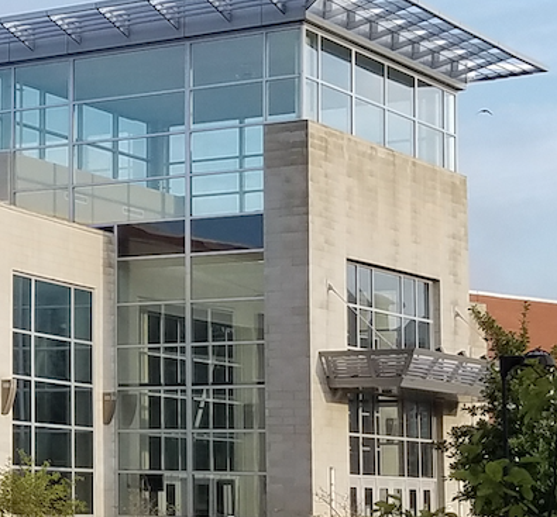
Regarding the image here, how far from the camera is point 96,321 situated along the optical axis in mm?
37995

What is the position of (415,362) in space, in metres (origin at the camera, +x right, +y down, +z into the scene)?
(3.19, 2.44, 36.74)

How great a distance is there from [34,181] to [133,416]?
662 centimetres

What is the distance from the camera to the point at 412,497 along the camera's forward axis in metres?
39.9

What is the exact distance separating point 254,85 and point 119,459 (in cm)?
968

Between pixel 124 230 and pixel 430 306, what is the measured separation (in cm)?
844

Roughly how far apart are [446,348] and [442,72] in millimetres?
7574

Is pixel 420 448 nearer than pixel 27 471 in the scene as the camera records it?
No

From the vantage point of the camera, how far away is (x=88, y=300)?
37.9 m

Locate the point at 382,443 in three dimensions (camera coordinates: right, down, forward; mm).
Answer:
(2589, 4583, 39059)

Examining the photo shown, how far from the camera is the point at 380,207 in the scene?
39807mm

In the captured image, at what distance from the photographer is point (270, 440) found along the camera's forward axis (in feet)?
120

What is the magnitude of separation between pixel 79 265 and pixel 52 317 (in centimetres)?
154

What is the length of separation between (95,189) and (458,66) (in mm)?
10815

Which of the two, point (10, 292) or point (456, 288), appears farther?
point (456, 288)

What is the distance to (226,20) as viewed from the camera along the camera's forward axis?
127 feet

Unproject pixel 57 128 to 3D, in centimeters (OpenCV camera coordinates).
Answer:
(-562, -330, 4020)

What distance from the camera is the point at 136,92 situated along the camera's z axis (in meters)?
39.7

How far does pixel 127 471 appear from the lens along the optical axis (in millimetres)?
38181

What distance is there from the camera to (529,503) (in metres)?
5.99
